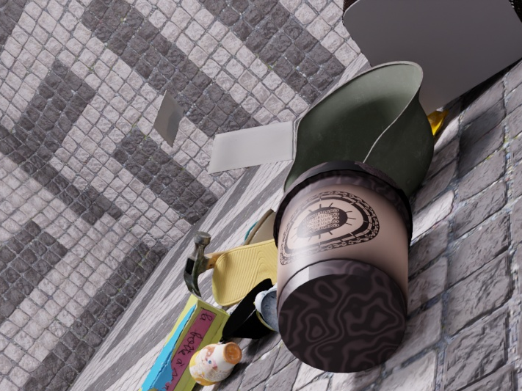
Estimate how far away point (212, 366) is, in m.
1.083
